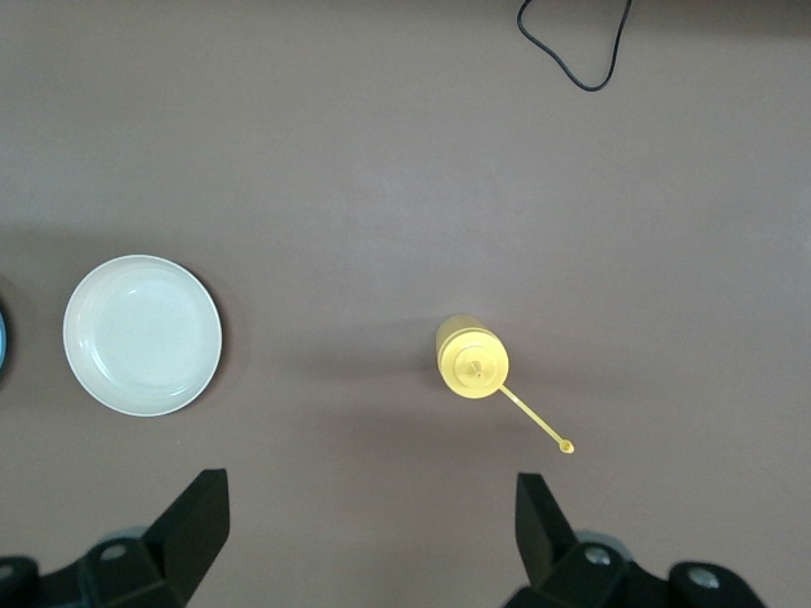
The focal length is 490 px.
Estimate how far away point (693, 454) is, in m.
0.604
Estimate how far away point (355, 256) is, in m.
0.602
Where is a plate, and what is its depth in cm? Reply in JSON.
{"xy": [142, 329], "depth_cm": 61.0}
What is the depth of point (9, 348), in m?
0.625
